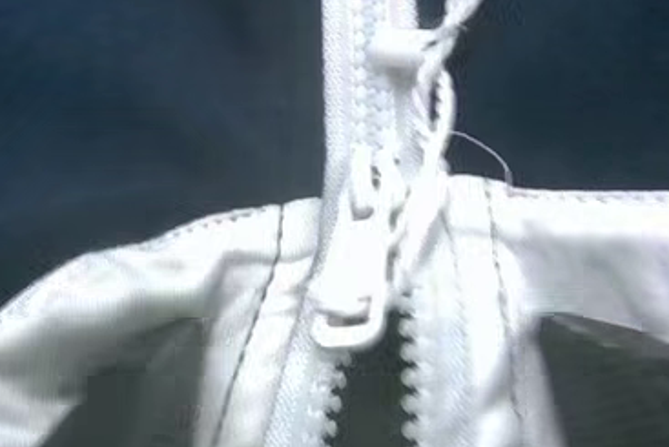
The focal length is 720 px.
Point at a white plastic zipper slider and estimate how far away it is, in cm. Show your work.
Position in the image: (354, 283)
Edges: (338, 349), (387, 152)
Span in pixels = √((387 − 338)² + (349 − 152)²) = 203 px
Real span ≈ 3.0 cm
Depth = focal length × real span ÷ span in pixels = 720 × 3.0 ÷ 203 = 10.6 cm
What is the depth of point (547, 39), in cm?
10.4
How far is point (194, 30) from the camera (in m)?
0.112
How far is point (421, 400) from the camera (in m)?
0.096
